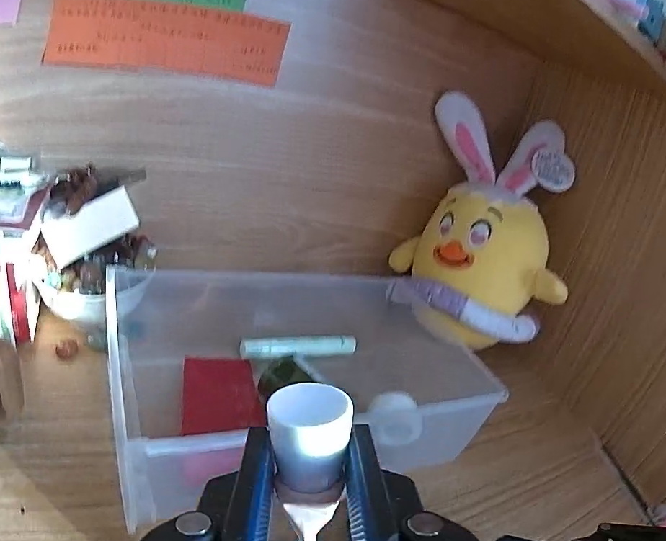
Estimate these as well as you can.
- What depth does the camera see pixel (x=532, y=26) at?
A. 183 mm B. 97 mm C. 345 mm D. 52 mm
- C
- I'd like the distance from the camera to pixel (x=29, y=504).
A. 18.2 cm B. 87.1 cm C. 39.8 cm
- A
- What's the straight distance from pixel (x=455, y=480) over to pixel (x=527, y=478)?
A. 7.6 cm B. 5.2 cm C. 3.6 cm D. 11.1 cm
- A
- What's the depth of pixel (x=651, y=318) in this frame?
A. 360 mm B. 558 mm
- A
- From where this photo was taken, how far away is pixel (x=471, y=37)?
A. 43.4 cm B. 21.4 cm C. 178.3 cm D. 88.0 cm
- A
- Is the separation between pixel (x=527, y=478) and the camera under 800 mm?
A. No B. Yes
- B
